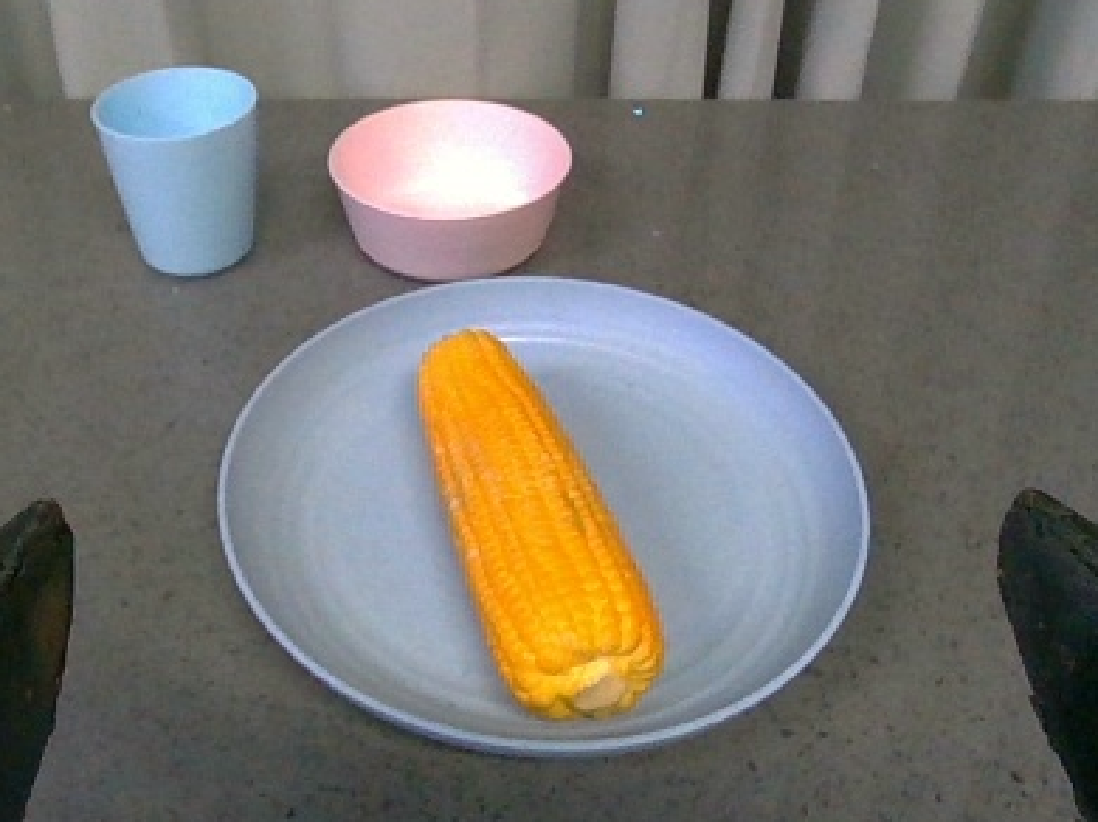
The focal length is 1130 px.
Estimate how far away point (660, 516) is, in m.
0.41
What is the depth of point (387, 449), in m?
0.44
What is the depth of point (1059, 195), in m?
0.62
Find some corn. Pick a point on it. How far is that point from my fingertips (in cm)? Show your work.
Where the fingertips would meet: at (528, 526), depth ≈ 10.0 cm
Corn: at (530, 516), depth ≈ 35.9 cm
Forward = object depth − fingertip depth = 35.9 − 10.0 = 25.9 cm
Right of the fingertips ≈ 2.1 cm
Down from the fingertips ≈ 5.5 cm
Distance = √(forward² + right² + down²) = √(25.9² + 2.1² + 5.5²) = 26.6 cm
